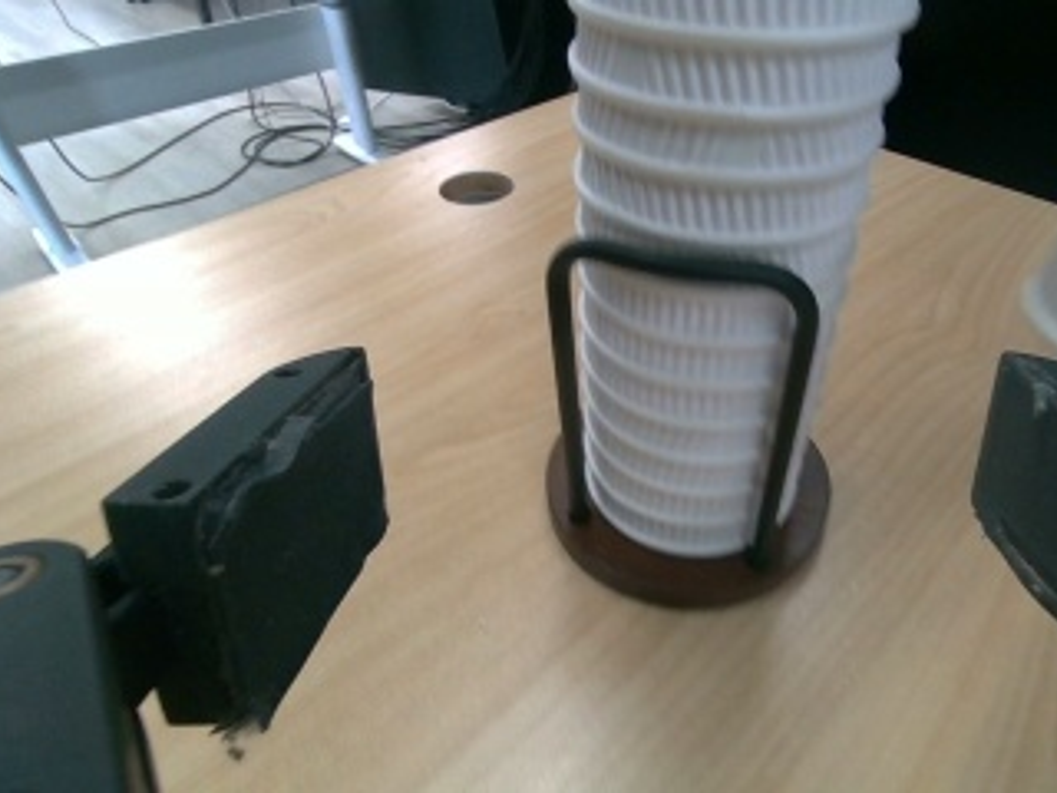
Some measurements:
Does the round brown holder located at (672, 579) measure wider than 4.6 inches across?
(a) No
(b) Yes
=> (a)
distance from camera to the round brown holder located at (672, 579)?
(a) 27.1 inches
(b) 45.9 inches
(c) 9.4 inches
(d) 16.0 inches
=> (c)
